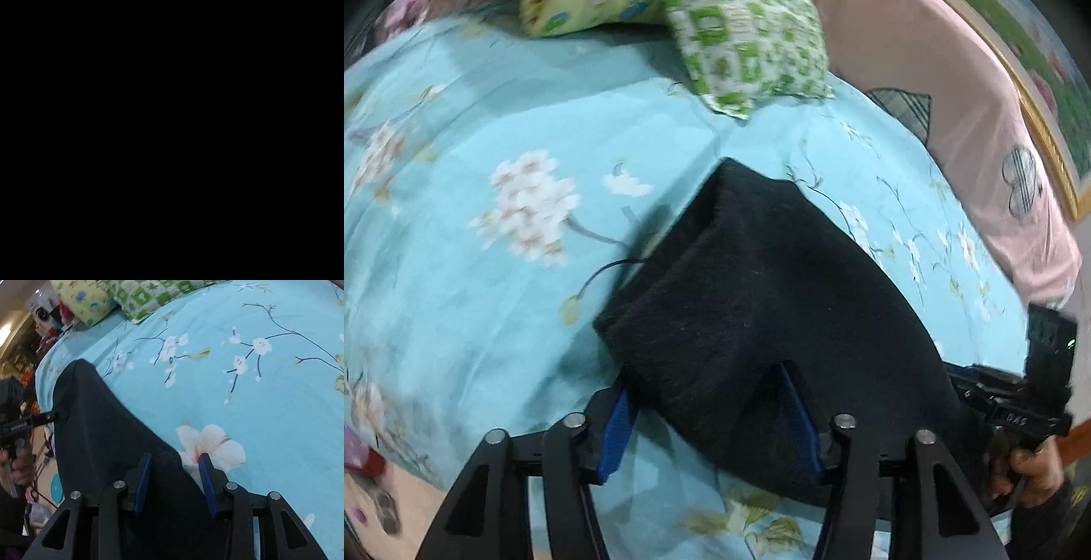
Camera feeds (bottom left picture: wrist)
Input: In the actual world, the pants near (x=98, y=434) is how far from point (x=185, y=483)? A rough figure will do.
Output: Somewhere around 10 cm.
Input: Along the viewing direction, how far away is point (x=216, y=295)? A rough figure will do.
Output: Its depth is about 22 cm.
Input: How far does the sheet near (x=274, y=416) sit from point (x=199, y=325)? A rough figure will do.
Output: Just about 17 cm.
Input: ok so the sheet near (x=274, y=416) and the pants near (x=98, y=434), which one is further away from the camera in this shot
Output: I think the pants.
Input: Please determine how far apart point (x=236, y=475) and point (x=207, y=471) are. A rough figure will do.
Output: They're about 3 cm apart.
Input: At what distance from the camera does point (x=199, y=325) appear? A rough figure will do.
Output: 20 cm or so.
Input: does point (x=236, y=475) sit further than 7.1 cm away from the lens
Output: Yes.
